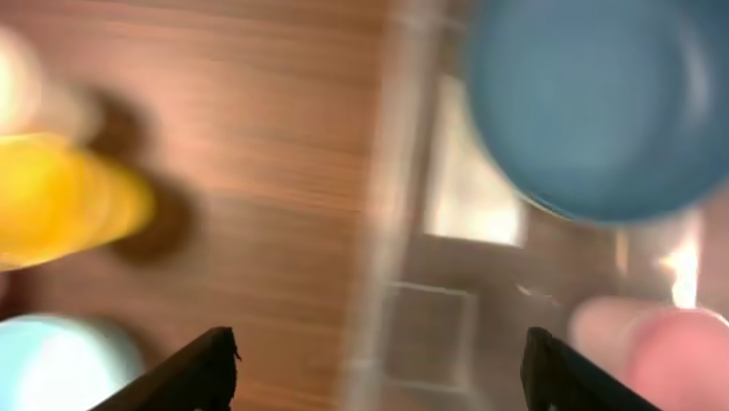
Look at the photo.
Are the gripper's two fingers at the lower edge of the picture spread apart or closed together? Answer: Spread apart
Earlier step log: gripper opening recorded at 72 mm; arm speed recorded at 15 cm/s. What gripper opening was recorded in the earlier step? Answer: The recorded gripper opening was 72 mm.
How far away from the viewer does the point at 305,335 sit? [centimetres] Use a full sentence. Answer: Seen from the camera, the point at 305,335 lies at a depth of 33.3 cm.
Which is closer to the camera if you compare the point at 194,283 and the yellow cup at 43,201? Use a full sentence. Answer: Of the point at 194,283 and the yellow cup at 43,201, the lower depth value goes to the yellow cup at 43,201.
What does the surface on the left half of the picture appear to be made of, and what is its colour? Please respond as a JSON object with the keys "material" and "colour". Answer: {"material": "wood", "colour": "brown"}
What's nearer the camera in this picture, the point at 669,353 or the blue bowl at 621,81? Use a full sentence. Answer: Comparing the point at 669,353 with the blue bowl at 621,81, the nearer to the camera is the point at 669,353.
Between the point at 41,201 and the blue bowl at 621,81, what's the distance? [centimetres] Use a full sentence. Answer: Measured point to point, the point at 41,201 and the blue bowl at 621,81 are 39.4 cm apart.
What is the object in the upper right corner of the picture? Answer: It is a round blue dish resembling a bowl.
